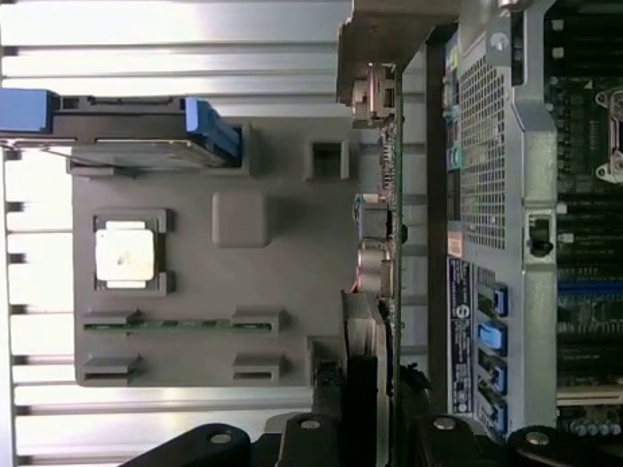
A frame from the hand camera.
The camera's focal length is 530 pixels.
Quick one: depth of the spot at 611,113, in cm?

38.3 centimetres

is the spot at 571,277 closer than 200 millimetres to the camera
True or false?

False

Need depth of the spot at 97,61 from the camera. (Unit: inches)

16.5 inches

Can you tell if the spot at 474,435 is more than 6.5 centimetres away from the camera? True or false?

True

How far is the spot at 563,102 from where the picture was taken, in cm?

38.7 centimetres

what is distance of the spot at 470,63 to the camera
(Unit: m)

0.329 metres

